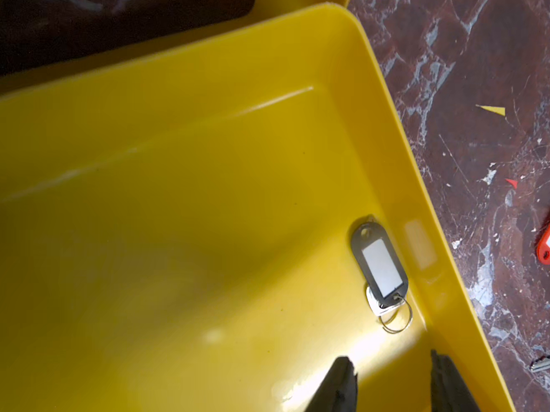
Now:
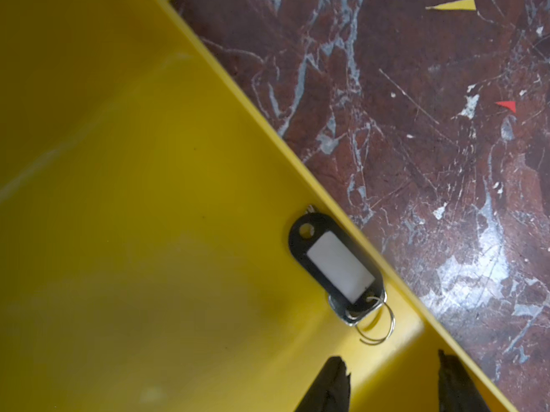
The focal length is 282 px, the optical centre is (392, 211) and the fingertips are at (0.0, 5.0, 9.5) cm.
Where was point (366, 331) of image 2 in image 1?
[387, 322]
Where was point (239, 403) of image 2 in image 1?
[278, 359]
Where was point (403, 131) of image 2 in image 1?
[445, 180]
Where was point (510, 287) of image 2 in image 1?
[490, 312]
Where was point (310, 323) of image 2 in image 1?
[347, 307]
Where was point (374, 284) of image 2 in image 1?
[401, 286]
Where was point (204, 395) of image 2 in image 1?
[253, 346]
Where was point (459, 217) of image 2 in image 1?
[467, 251]
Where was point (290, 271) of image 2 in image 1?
[346, 261]
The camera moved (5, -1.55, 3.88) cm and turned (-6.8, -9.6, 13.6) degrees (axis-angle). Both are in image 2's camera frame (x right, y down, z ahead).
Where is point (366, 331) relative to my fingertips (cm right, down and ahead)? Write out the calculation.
Same point in image 1: (387, 322)
Lens distortion: small
With the camera's turn undone = (387, 322) rotated by (6.8, 9.6, -13.6) degrees = (455, 279)
Disparity in x = 455 - 366 = 89 px
Pixels from centre = 455 - 392 = 63 px
Depth = (focal length * move right - pixels from centre * move ahead) / disparity = (282 * 5 - 63 * 3.88) / 89 = (1410 - 244.44) / 89 = 1165.56 / 89 = 13.1 cm
Right of the camera ≈ -1.2 cm
Down from the camera ≈ 5.2 cm
From the fingertips = (right, down, depth) - fingertips = (-1.2, 5.2, 13.1) - (0.0, 5.0, 9.5) = (-1.2, 0.2, 3.6) cm
Would closing now pinch that exact spot? no
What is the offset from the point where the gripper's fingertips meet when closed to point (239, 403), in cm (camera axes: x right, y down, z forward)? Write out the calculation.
Same point in image 1: (278, 359)
Lens distortion: small
With the camera's turn undone = (278, 359) rotated by (6.8, 9.6, -13.6) degrees = (364, 329)
Disparity in x = 364 - 239 = 125 px
Pixels from centre = 364 - 392 = -28 px
Depth = (focal length * move right - pixels from centre * move ahead) / disparity = (282 * 5 - (-28) * 3.88) / 125 = (1410 - (-108.64)) / 125 = 1518.64 / 125 = 12.1 cm
Right of the camera ≈ -6.6 cm
Down from the camera ≈ 7.7 cm
From the fingertips = (right, down, depth) - fingertips = (-6.6, 7.7, 12.1) - (0.0, 5.0, 9.5) = (-6.6, 2.7, 2.6) cm
Would closing now pinch that exact spot? no
